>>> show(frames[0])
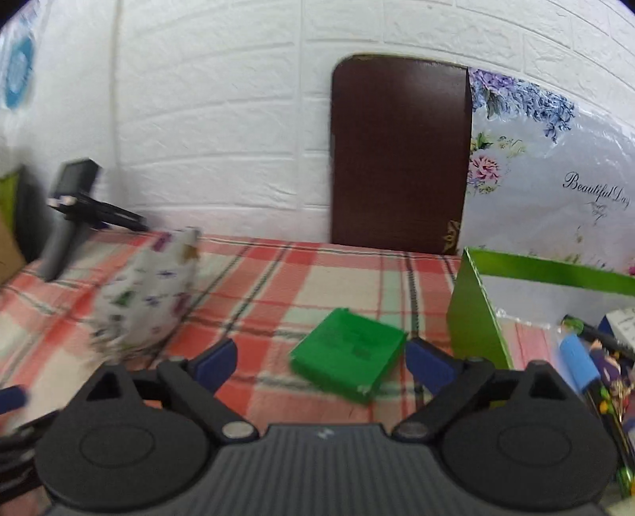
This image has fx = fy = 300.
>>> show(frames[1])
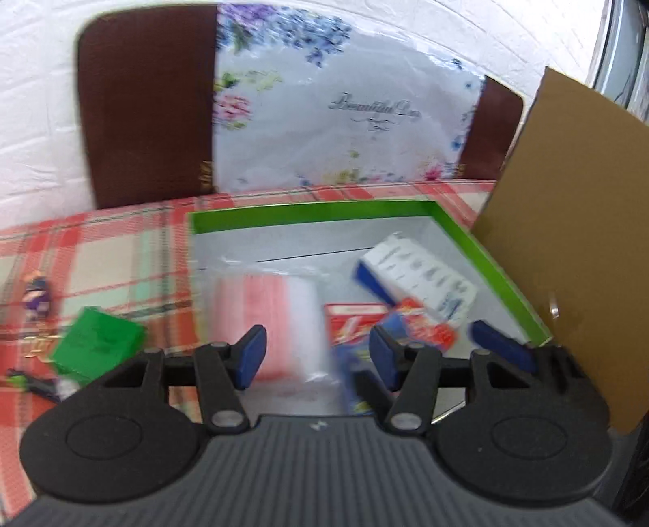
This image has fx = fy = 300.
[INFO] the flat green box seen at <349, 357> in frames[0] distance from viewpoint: 18 centimetres
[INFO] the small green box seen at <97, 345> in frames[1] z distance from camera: 16 centimetres
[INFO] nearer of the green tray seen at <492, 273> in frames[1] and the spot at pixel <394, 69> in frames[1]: the green tray seen at <492, 273> in frames[1]
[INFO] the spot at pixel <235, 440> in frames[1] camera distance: 5 centimetres
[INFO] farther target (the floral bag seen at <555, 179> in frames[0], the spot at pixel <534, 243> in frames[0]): the spot at pixel <534, 243> in frames[0]
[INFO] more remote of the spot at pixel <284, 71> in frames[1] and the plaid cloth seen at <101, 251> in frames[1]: the spot at pixel <284, 71> in frames[1]
